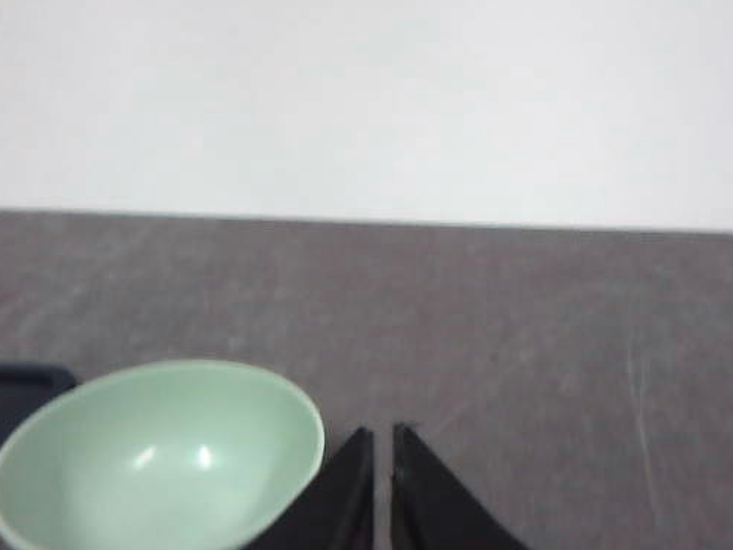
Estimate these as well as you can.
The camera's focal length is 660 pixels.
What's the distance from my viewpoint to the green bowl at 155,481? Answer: Looks like 344 millimetres.
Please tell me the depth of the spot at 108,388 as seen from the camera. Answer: 338 millimetres.
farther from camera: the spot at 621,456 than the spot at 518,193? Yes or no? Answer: no
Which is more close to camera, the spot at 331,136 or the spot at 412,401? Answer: Pretty sure it's the spot at 412,401.
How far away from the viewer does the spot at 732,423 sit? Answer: About 396 millimetres.
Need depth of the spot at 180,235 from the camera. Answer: Depth: 685 millimetres.
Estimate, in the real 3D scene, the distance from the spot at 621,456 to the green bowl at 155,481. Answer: About 251 millimetres, straight-line.
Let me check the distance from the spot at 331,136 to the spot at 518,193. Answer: ~209 millimetres
